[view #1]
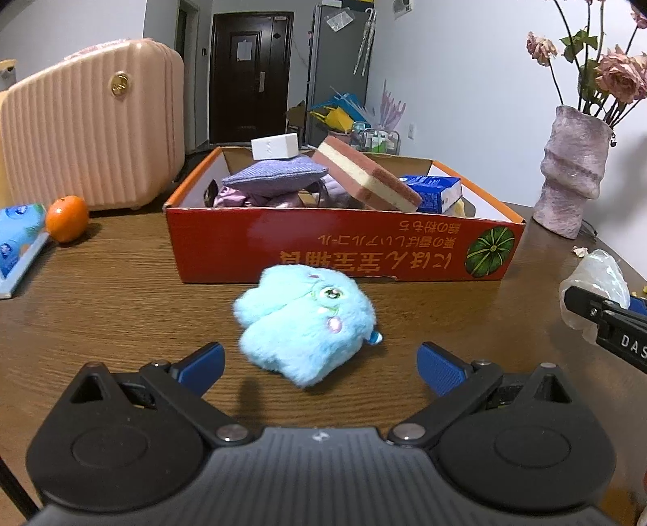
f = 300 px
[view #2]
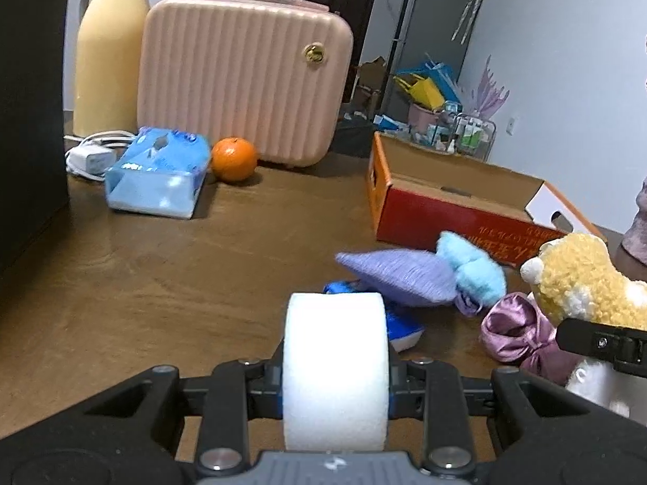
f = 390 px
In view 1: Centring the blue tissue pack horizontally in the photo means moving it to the left.
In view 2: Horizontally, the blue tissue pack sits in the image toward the left.
